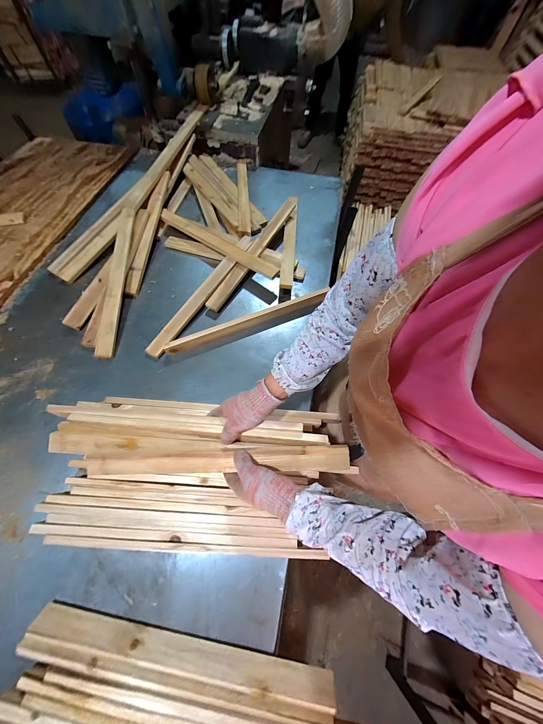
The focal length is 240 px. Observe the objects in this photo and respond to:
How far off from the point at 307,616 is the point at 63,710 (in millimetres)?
901

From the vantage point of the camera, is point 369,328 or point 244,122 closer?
point 369,328

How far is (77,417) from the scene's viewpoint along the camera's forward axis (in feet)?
1.586

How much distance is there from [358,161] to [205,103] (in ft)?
3.007

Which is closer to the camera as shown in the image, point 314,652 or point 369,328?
point 369,328

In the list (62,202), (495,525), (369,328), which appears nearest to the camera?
(495,525)

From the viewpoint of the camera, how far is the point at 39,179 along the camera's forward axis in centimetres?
94.6

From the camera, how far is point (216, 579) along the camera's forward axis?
1.481 ft

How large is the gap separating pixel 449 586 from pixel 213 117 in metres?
1.474

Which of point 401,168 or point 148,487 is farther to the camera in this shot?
point 401,168

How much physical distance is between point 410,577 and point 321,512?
0.382 ft

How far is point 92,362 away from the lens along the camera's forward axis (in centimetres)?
62.3

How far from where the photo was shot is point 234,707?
359 mm

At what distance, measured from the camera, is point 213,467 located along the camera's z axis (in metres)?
0.440

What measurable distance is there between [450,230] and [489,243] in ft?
0.106

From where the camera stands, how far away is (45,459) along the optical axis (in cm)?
52.1

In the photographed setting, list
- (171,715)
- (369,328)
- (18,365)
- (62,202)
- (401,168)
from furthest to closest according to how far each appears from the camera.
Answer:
(401,168)
(62,202)
(18,365)
(171,715)
(369,328)

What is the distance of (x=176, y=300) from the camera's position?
723 millimetres

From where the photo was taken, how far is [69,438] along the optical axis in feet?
1.559

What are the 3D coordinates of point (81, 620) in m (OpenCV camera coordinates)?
(-0.316, 0.431, 0.397)

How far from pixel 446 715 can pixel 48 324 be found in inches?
66.95

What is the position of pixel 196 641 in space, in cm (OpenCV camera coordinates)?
(-12.7, 47.2, 40.3)

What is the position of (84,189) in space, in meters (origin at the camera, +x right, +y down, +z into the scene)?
(-0.717, -0.662, 0.914)
